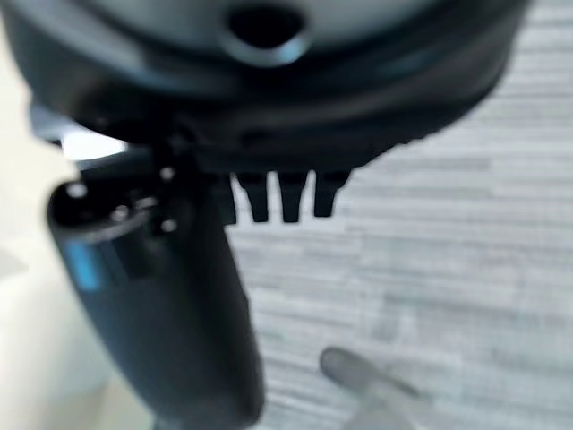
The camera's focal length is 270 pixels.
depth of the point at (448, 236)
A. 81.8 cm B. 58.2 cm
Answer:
B.
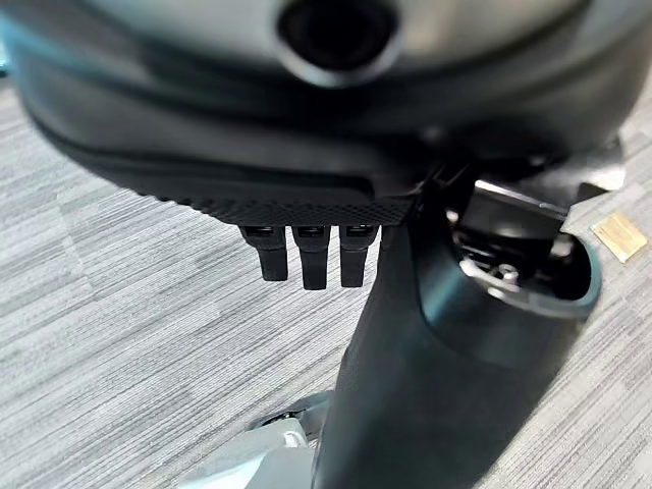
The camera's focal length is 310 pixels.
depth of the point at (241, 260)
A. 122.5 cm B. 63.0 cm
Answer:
B.
